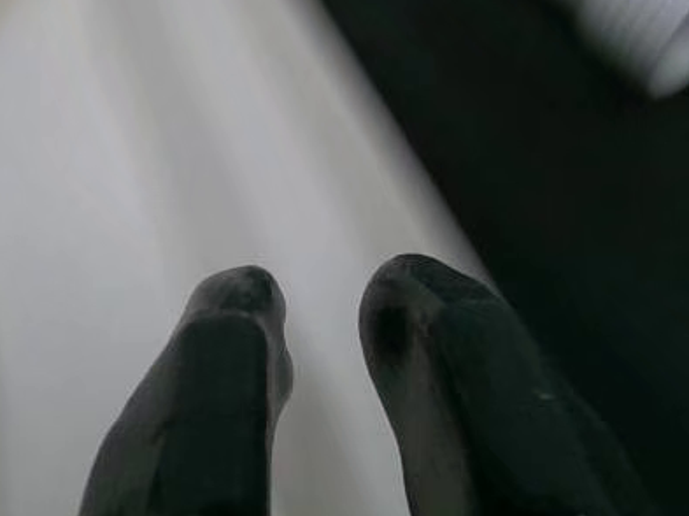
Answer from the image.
Query: need distance the point at 518,330 to the point at 461,330
In cm, please. Format: JSON
Result: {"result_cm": 0.6}
Query: Tell me if the point at 461,330 is nearer to the camera than 16 centimeters. Format: JSON
Result: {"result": true}
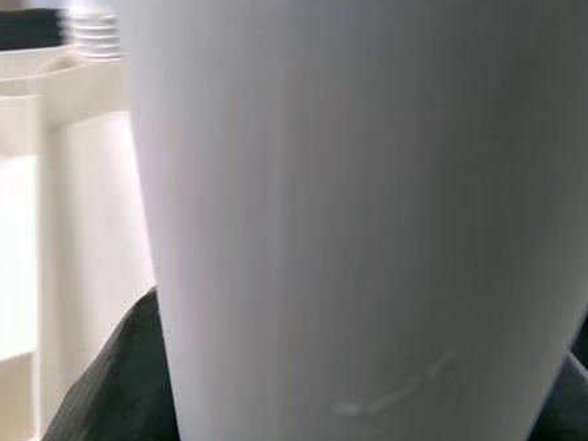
Query: need distance the point at 575,26 to the point at 253,241
In cm, please. Format: JSON
Result: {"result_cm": 3.3}
Query: Tell me if the point at 542,141 is nearer to the camera than 10 centimeters. Format: JSON
Result: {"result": true}
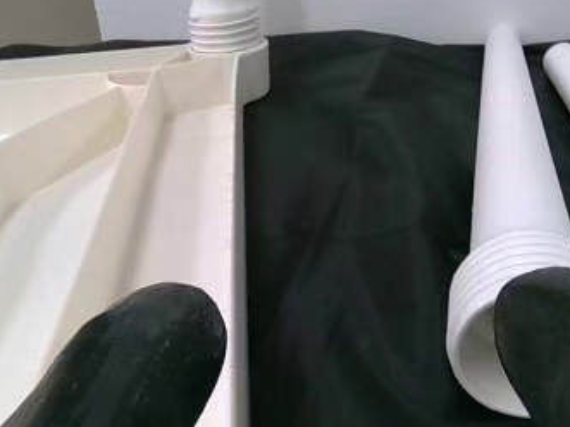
Query: need distance the point at 314,415 to the point at 150,228
In cm, please. Format: JSON
Result: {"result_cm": 11.9}
Query: Tell me if the point at 121,340 is nearer to the camera than 3 centimeters. Format: JSON
Result: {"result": false}
